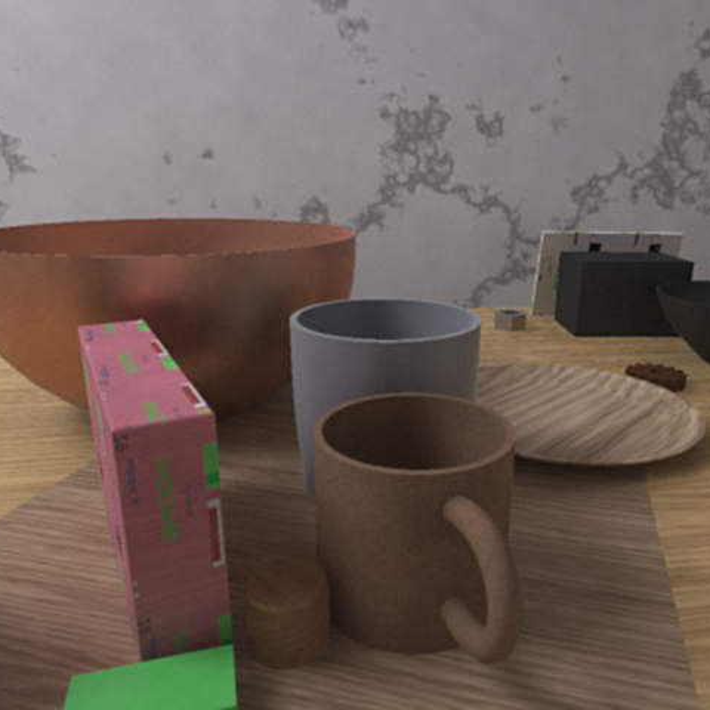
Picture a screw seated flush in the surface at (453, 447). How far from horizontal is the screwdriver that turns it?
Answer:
About 0 deg
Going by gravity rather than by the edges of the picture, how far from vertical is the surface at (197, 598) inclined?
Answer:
About 0 deg
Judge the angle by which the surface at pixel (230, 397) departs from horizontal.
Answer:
About 45 deg
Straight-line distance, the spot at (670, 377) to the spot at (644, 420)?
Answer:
About 83 mm
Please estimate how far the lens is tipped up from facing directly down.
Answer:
About 73 deg
